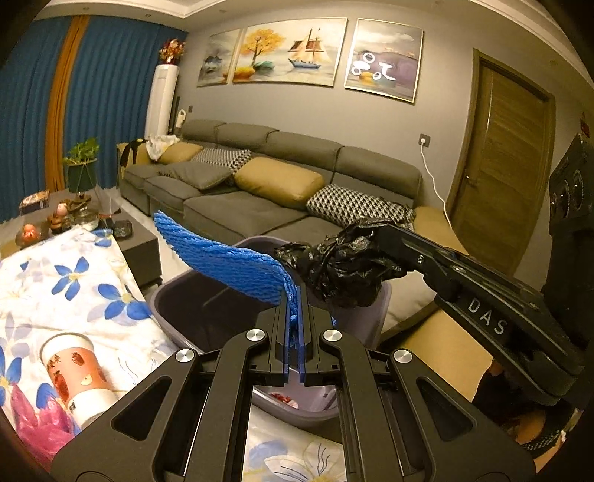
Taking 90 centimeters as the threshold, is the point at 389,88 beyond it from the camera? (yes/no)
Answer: yes
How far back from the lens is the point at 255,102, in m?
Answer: ~2.011 meters
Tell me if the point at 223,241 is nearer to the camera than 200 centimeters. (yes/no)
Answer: yes
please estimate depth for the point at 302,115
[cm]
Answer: ~183.7 centimeters
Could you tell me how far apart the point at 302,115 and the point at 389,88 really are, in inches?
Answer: ~32.3 inches
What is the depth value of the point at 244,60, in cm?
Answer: ~190.3 centimeters
